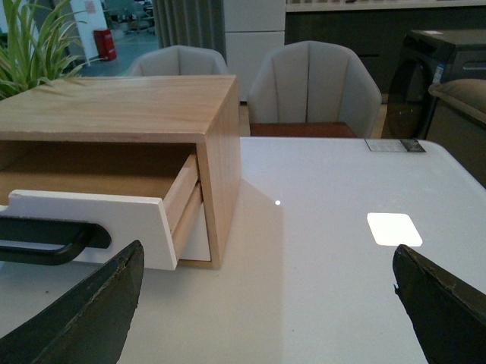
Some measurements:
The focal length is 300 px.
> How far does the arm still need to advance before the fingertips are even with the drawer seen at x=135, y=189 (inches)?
10.3
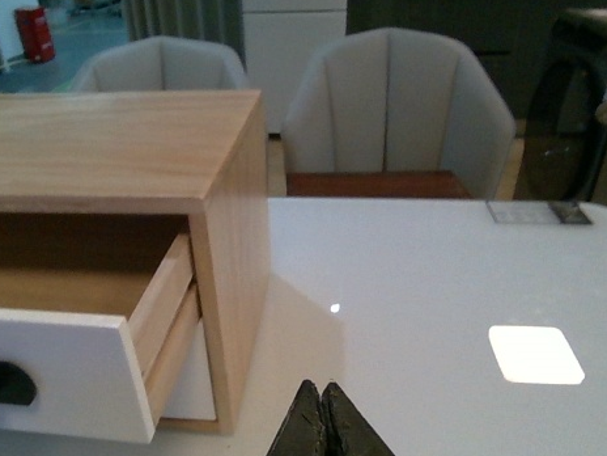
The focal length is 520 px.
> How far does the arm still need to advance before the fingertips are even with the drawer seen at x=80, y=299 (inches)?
9.6
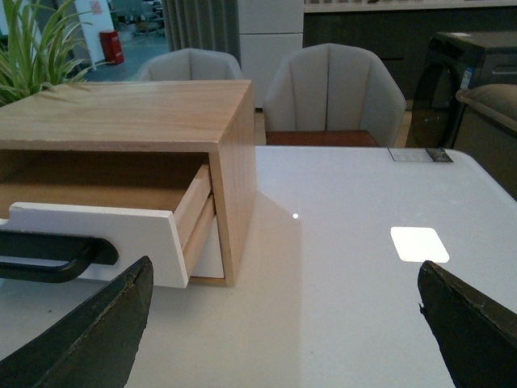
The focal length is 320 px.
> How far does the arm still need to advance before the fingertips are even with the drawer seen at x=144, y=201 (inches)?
10.3
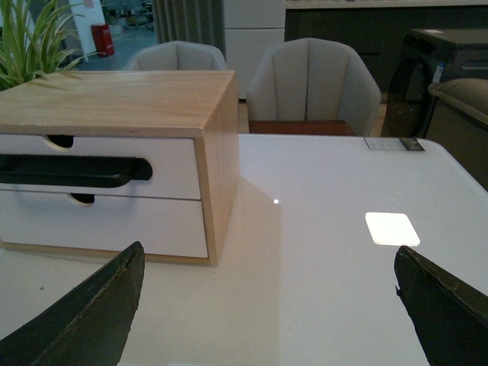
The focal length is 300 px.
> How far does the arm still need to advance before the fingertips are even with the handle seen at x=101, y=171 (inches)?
8.8
